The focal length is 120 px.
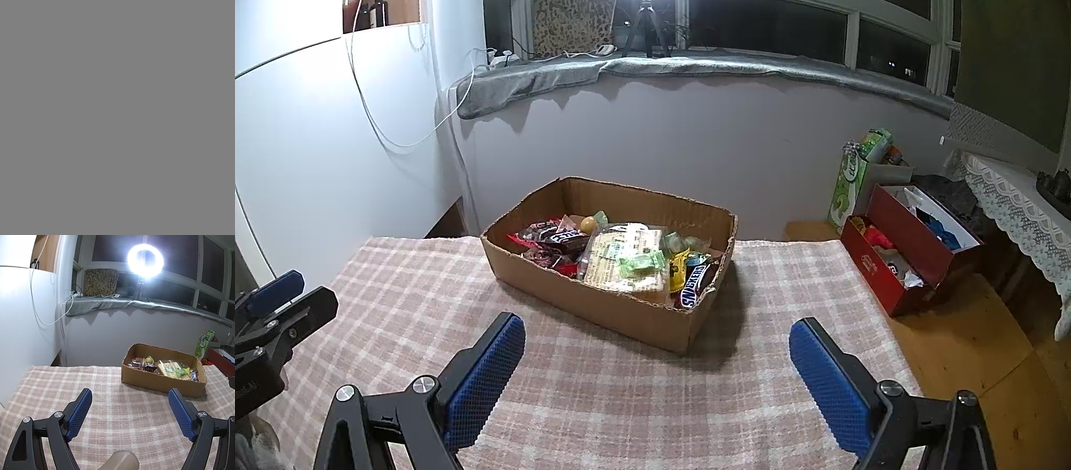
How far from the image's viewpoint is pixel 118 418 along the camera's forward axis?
0.25 meters

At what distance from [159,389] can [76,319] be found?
65.0 cm

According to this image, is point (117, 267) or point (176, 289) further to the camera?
point (176, 289)

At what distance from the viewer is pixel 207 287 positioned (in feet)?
4.26

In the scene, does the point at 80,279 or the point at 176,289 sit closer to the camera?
the point at 80,279

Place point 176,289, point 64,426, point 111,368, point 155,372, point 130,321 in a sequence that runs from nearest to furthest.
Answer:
point 64,426 < point 155,372 < point 111,368 < point 130,321 < point 176,289

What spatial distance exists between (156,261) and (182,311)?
1.402 feet

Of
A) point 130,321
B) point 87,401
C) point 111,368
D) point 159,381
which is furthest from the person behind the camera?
point 130,321

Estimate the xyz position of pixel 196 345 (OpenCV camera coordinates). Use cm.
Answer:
(69.0, -6.9, 89.9)

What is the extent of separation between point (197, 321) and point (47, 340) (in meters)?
1.06

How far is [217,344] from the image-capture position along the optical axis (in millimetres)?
792

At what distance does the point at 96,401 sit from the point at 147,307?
65.5cm

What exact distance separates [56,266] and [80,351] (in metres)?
0.62

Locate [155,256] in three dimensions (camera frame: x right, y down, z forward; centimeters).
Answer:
(25.2, -71.6, 65.0)

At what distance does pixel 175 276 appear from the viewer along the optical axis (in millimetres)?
1258

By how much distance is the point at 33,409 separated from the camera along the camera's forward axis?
0.24 m

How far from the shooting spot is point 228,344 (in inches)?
35.73

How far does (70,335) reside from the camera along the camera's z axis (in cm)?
78.2

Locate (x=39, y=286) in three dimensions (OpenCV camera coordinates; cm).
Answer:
(-37.7, -30.9, 42.4)

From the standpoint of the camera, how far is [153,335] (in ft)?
2.71

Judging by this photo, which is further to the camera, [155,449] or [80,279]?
[80,279]

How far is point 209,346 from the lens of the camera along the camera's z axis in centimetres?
78.7

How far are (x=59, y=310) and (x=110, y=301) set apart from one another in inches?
13.14
